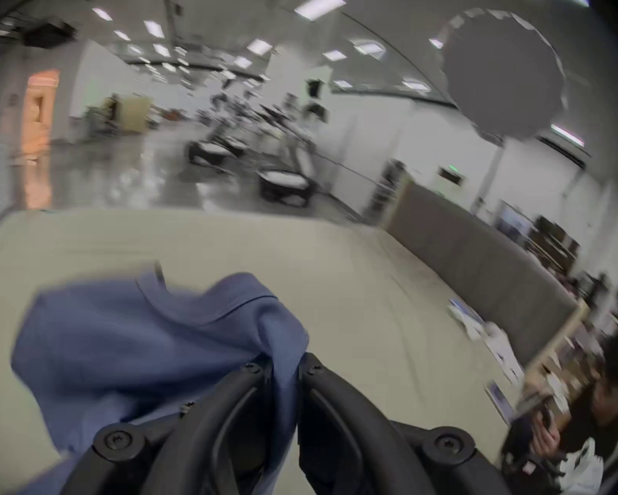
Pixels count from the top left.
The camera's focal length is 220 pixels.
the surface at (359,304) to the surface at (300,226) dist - 48.1 cm
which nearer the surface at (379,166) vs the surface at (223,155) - the surface at (379,166)
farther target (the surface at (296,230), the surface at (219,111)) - the surface at (219,111)
